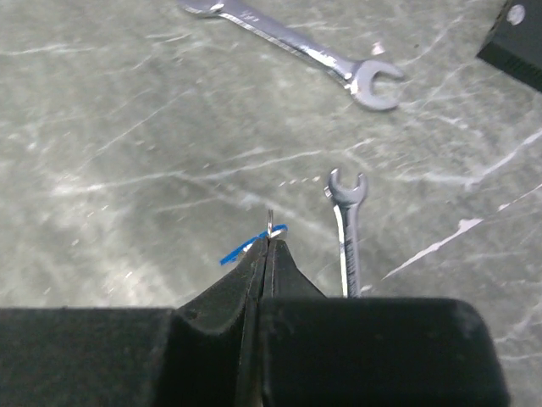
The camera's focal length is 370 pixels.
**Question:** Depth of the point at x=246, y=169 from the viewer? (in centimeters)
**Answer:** About 32.0 cm from the camera.

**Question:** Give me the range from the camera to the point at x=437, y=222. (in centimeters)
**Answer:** Looks like 31.2 cm.

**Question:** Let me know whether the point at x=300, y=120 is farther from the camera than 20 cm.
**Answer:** Yes.

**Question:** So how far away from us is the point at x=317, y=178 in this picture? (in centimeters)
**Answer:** It's roughly 31.8 cm from the lens.

